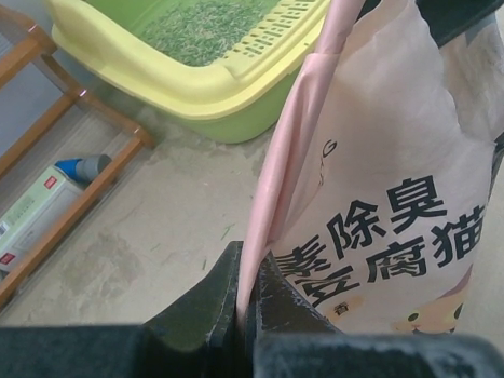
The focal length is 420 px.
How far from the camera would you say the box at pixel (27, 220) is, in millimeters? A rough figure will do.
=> 423 millimeters
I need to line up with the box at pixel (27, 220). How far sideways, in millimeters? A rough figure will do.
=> left: 239 millimeters
